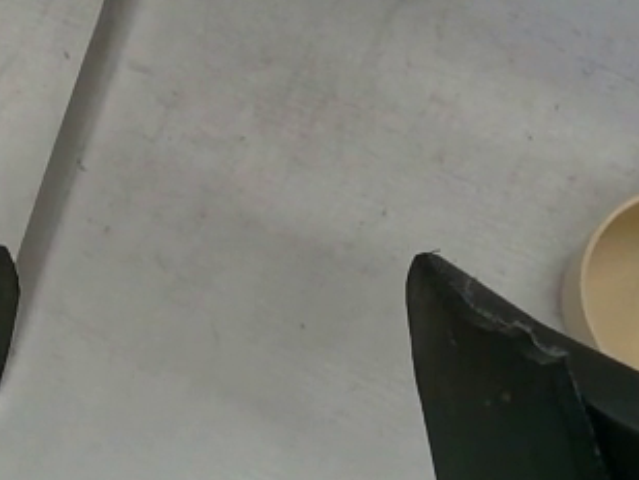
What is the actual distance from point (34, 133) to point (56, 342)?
9.8 centimetres

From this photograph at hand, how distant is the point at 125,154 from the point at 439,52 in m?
0.148

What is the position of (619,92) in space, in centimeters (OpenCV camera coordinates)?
(12.7, -6.3, 35.3)

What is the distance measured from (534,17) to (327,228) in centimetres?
13.2

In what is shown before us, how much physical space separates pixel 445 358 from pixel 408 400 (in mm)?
210

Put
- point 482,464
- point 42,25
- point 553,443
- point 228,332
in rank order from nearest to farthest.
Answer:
point 553,443 < point 482,464 < point 228,332 < point 42,25

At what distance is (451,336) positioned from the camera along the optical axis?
12.3 centimetres

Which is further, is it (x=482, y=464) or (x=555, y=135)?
(x=555, y=135)

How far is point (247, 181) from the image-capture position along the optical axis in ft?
1.163

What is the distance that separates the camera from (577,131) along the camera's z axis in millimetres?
350

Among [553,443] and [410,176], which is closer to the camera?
[553,443]

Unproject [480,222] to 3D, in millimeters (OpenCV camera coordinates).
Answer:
(66, -8, 344)

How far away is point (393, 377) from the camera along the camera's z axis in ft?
1.090

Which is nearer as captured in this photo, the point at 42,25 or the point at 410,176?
the point at 410,176

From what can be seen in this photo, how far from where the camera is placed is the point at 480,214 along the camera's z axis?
345 mm

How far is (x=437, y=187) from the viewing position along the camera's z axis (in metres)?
0.348

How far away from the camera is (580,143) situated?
349 mm

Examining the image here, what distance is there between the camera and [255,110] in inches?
14.22

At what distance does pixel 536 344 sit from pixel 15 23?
0.347 meters

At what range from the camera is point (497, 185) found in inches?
13.66

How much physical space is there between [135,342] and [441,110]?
165 millimetres

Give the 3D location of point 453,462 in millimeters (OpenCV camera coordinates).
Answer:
(19, 32, 123)

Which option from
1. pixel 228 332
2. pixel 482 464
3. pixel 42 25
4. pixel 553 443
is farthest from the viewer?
pixel 42 25
